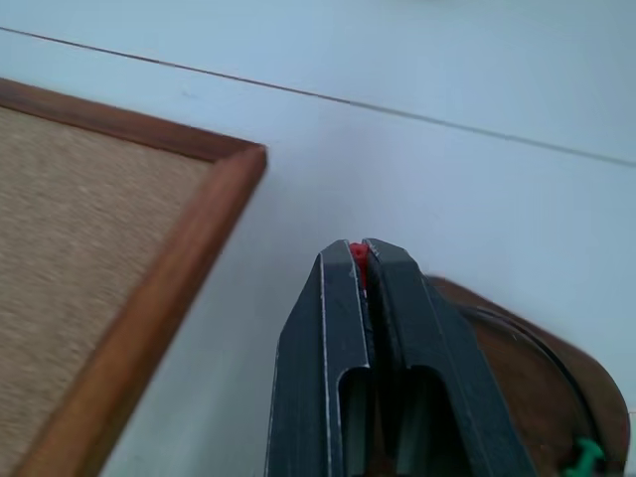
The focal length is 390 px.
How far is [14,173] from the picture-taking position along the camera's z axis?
0.607ft

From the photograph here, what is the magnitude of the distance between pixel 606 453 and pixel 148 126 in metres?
0.226

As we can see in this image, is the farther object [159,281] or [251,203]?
[251,203]

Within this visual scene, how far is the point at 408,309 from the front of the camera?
6.6 cm

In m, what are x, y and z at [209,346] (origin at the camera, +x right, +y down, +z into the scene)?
(-0.037, 0.039, 0.140)

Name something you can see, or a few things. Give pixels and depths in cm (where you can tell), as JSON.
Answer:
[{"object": "green pin", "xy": [585, 455], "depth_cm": 11.5}, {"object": "red pushpin", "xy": [358, 256]}]

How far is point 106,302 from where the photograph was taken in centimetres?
14.6

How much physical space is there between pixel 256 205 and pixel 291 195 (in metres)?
0.017

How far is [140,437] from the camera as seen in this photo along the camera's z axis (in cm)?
12.3

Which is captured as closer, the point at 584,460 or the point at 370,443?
the point at 370,443

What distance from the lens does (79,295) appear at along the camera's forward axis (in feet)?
0.484

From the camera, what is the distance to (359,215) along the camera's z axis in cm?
17.3

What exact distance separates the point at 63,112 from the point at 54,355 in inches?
5.47

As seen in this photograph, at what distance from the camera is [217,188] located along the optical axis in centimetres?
17.0

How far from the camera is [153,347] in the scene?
137 mm

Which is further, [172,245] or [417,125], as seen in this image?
[417,125]

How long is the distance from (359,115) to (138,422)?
17.2 centimetres

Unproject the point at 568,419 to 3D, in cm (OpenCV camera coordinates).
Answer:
(8.0, 5.7, 12.0)
